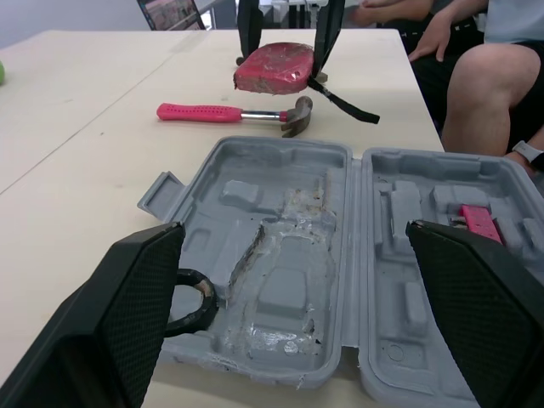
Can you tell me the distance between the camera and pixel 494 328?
0.064 meters

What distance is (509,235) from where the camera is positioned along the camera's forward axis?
8.04 inches

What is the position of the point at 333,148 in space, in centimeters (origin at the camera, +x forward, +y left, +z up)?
(28.7, -5.6, 4.8)

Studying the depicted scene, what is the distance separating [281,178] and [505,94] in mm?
723

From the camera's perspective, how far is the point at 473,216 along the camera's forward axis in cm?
21.7

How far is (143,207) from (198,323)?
0.282 ft

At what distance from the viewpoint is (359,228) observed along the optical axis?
8.54 inches

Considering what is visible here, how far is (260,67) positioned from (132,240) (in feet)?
0.675

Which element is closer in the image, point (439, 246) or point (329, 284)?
point (439, 246)

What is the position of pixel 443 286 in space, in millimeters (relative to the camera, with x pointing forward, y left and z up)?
(82, -44, -20)

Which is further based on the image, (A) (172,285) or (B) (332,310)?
(B) (332,310)

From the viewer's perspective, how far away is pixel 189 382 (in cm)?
16.2

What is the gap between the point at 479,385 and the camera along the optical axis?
0.069 meters

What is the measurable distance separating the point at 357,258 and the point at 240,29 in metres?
0.211

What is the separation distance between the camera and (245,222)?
0.228 metres

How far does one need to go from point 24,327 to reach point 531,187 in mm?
341

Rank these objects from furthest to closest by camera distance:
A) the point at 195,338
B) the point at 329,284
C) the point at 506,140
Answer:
1. the point at 506,140
2. the point at 329,284
3. the point at 195,338

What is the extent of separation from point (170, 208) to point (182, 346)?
0.325ft

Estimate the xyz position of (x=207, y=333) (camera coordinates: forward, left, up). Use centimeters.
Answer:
(17.2, 3.1, -6.7)

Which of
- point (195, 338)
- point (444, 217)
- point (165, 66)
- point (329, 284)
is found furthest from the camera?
point (165, 66)

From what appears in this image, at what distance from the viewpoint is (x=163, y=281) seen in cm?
8.4

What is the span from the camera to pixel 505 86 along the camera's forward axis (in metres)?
0.723

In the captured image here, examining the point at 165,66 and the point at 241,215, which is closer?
the point at 241,215
